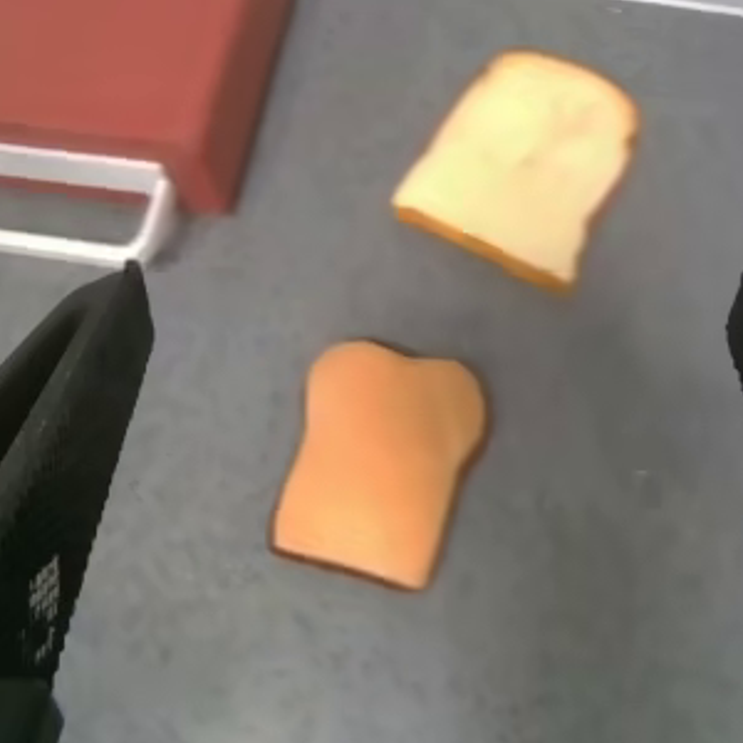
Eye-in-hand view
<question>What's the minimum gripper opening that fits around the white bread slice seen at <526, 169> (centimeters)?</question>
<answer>approx. 10.1 centimeters</answer>
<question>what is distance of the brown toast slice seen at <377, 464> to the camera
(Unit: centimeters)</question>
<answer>approx. 39.8 centimeters</answer>
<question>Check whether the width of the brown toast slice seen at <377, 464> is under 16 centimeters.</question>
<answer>yes</answer>
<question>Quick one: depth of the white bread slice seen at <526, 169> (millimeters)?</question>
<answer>approx. 454 millimeters</answer>
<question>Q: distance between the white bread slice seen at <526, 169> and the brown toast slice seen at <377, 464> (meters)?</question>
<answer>approx. 0.186 meters</answer>
